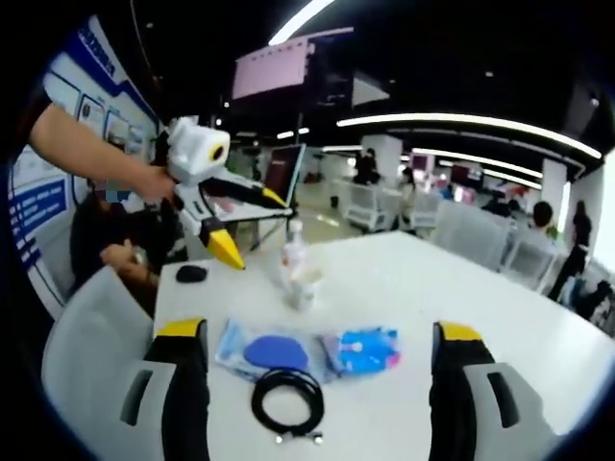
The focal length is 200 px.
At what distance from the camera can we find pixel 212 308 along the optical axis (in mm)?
396

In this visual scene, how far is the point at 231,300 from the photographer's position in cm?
43.7

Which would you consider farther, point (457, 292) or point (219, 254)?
point (457, 292)

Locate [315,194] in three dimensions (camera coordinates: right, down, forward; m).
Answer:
(-0.029, -0.990, 5.073)

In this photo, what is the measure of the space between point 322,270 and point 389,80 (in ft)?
9.964

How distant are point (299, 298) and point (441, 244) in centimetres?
107.4

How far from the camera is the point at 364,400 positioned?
0.227m

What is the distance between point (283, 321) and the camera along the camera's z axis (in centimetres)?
39.9

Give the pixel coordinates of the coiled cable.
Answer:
(286, 398)

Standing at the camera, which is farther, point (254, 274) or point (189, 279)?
point (254, 274)

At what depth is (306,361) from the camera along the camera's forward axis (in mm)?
292

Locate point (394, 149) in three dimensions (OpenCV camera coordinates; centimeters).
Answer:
(203.9, -222.1, 476.2)

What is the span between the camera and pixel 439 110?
2.905 m

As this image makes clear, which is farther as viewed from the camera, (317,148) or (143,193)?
(317,148)

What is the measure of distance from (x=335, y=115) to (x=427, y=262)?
16.643 feet

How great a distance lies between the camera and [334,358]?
275 millimetres

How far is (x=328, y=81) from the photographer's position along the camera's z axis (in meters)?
0.528

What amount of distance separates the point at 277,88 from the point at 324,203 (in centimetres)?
430.8
